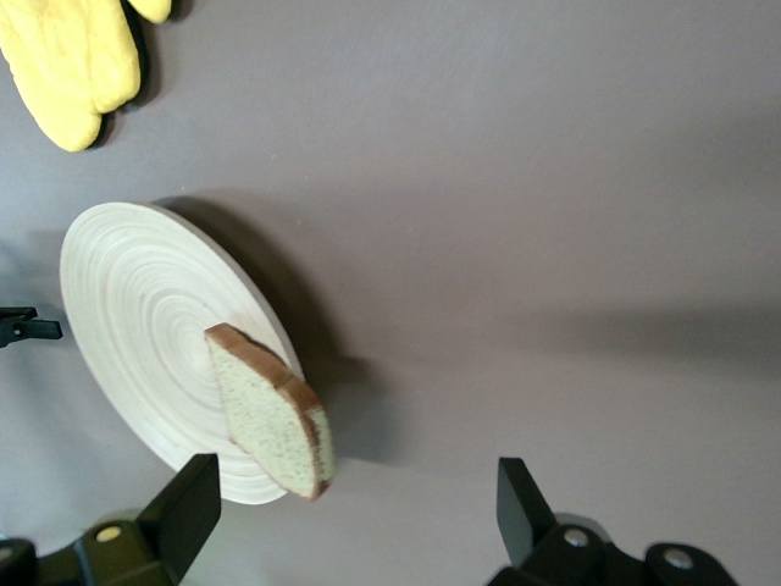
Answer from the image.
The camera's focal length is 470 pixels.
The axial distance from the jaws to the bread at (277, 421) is 6.6 inches.
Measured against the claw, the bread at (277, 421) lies left.
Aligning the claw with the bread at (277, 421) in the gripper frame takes 2.8 inches left and 2.0 inches down.
